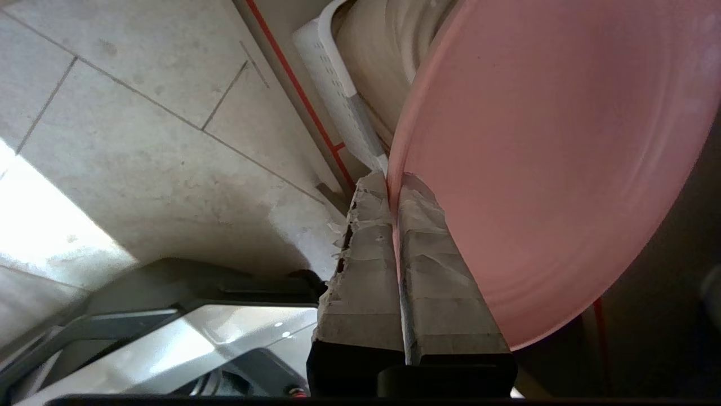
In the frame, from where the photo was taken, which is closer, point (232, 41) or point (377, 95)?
point (377, 95)

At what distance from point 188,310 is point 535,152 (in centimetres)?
45.6

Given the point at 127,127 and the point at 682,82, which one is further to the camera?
the point at 127,127

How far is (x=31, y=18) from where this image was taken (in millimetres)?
497

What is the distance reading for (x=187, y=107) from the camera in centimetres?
61.6

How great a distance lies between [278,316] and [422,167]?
1.319 ft

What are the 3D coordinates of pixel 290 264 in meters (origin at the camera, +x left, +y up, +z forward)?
(0.153, -0.122, 0.817)

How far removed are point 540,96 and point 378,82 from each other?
23.0 centimetres

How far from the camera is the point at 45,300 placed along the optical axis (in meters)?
0.62

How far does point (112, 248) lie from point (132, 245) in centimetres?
3.0

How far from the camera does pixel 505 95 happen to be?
0.561 ft

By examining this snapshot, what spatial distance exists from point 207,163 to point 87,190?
0.19 metres

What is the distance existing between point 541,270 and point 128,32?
641mm

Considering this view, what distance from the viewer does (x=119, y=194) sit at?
0.61m

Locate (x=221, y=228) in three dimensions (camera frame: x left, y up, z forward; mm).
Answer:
(270, -37, 716)

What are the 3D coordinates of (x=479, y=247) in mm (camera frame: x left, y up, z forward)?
(-65, -21, 199)

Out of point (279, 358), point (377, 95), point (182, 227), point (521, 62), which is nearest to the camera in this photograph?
point (521, 62)

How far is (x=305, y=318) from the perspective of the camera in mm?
517

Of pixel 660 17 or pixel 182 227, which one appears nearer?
pixel 660 17

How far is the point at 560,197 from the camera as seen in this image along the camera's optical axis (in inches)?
8.48

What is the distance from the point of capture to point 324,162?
630 mm

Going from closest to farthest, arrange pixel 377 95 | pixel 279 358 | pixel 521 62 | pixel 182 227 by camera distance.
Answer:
1. pixel 521 62
2. pixel 377 95
3. pixel 279 358
4. pixel 182 227

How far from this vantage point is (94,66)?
543 millimetres
